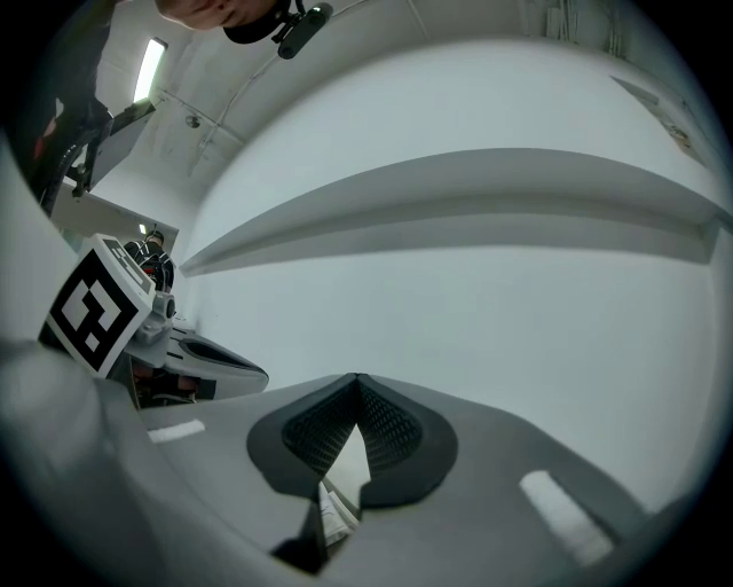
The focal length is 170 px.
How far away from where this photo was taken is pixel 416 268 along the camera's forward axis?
1.489 feet

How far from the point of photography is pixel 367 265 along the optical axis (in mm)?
526

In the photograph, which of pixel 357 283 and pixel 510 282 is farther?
pixel 357 283

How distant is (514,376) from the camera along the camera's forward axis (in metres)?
0.289

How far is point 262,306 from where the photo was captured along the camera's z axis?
74.6 cm

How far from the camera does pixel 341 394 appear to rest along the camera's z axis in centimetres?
8.7

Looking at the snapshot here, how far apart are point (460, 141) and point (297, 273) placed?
2.221ft

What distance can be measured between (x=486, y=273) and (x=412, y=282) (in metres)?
0.186

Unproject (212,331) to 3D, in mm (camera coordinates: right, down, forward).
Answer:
(-1139, 319, 1044)

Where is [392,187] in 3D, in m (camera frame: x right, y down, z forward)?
(0.081, -0.293, 0.453)

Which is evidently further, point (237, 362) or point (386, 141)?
point (386, 141)

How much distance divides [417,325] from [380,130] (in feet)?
1.949

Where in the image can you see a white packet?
(332, 513)

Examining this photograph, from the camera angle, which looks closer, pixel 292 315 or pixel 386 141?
pixel 386 141

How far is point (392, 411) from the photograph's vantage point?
0.071 metres

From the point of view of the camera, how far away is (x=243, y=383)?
0.133 m

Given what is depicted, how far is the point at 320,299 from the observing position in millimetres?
583

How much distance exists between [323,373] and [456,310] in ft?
1.418
